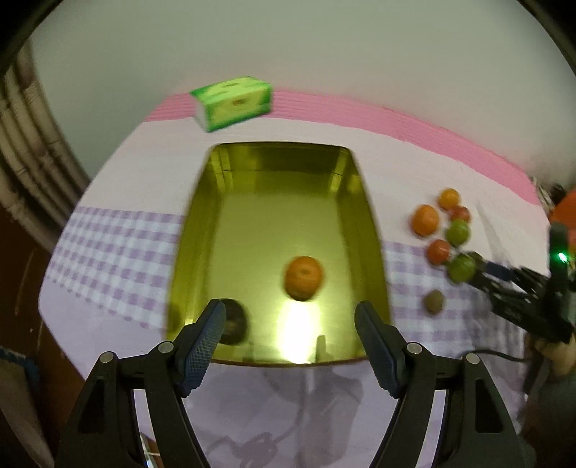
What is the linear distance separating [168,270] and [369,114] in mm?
472

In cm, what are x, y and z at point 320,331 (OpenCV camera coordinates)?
(2.9, 8.0, 19.0)

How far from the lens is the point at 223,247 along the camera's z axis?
0.226m

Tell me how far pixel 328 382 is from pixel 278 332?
6.5 cm

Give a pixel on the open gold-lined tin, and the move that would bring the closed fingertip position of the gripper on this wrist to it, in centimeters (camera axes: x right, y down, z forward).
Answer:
(201, 223), offset (-9.4, -5.6, 9.6)

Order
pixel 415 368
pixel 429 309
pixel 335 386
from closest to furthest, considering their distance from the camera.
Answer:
pixel 415 368, pixel 335 386, pixel 429 309

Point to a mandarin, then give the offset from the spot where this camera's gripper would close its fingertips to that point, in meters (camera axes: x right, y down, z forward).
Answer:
(303, 278), offset (0.013, -0.005, 0.056)

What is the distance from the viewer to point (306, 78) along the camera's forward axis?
0.407 meters

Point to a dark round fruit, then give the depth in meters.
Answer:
[235, 322], 0.169 meters

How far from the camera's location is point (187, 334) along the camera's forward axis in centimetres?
8.0

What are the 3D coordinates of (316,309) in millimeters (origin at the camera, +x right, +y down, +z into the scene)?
(26, 62, 200)

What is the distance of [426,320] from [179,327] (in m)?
0.243

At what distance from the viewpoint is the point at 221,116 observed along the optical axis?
32.1 cm

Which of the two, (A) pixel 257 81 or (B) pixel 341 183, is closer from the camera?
(B) pixel 341 183

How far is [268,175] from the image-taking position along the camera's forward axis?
27.9 cm

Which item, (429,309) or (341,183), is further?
(341,183)

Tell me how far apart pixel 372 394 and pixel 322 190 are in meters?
0.237

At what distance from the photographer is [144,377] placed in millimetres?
53

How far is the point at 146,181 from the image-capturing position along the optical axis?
273 mm

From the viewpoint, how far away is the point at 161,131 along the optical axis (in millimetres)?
345
